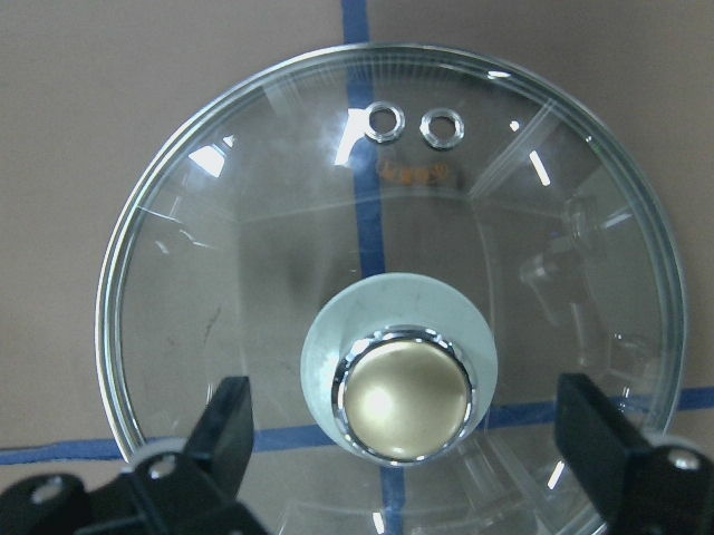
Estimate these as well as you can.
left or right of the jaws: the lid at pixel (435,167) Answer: Right
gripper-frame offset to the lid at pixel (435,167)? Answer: 1.5 cm right / 6.6 cm up / 6.4 cm forward
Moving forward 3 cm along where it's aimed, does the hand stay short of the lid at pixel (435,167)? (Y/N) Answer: Y
